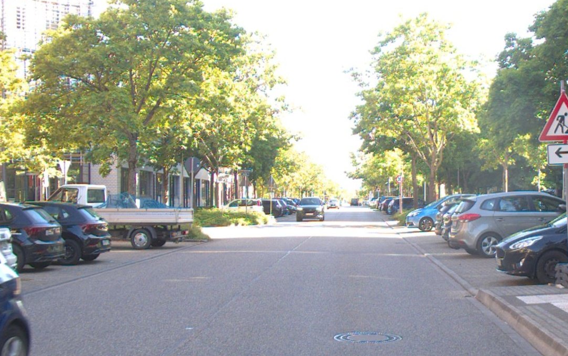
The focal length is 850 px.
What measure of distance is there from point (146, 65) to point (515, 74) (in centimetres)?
1622

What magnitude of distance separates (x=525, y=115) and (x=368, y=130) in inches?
1418

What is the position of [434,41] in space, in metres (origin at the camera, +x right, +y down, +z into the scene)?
(9.24, -8.03, 51.71)

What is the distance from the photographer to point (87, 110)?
34.1 meters

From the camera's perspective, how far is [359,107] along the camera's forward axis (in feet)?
174

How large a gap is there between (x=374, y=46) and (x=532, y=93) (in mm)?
23664

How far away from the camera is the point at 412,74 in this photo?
53.3 metres

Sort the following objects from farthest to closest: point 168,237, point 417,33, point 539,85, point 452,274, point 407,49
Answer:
point 417,33
point 407,49
point 168,237
point 539,85
point 452,274

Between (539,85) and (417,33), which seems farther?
(417,33)

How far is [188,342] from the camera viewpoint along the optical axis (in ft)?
30.3

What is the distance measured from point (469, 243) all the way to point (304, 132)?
1476 inches

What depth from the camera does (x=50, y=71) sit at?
3153 centimetres

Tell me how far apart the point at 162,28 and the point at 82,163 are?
33099 millimetres

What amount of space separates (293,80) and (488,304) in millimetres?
45741

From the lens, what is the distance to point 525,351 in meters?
8.58

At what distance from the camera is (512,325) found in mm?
10180

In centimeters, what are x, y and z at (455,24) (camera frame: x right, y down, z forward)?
(1052, -899, 5147)

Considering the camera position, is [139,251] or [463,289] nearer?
[463,289]

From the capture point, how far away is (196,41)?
105 ft

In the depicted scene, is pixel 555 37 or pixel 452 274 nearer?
pixel 452 274

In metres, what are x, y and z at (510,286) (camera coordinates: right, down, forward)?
(3.56, 1.62, 13.00)

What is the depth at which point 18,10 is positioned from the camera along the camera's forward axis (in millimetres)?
61489

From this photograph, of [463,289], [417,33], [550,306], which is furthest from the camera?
[417,33]
